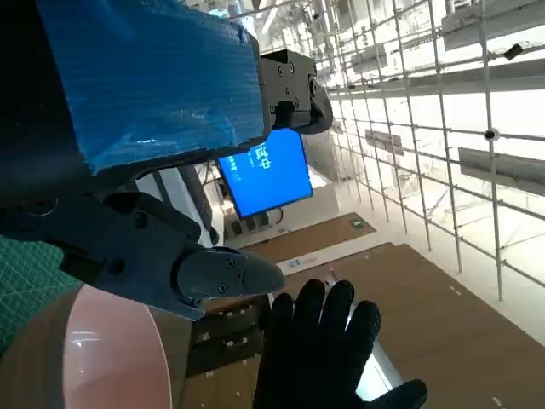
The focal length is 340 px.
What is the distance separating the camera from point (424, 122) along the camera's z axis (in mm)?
3658

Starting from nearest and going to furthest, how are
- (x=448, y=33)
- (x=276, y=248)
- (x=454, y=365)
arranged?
(x=454, y=365) < (x=448, y=33) < (x=276, y=248)

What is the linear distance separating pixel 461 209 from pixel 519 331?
143.2cm

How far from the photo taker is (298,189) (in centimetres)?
144.5

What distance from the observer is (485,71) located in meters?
2.583

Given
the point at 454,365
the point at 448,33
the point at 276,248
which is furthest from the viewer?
the point at 276,248

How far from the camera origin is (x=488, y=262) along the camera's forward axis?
320.7 cm

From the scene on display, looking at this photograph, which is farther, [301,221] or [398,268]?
[301,221]

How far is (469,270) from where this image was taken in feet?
10.724

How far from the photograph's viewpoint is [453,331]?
251.4 centimetres

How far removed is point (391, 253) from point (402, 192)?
1161mm

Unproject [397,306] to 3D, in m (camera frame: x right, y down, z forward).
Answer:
(1.103, 0.874, 2.915)

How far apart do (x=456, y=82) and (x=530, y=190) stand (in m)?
1.125

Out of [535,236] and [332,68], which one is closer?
[535,236]

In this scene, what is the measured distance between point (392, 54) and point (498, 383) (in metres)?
3.303

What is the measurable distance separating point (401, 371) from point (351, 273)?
124.0 cm

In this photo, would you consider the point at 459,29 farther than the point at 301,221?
No

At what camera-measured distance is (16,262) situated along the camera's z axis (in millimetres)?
334

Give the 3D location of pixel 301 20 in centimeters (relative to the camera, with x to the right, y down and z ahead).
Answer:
(42.7, -268.8, 478.1)

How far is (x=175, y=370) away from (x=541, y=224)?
3.095 meters

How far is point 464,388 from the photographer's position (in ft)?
6.932

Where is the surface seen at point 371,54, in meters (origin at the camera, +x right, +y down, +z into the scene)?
(1.235, -1.877, 4.087)

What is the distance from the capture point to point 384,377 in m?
2.448
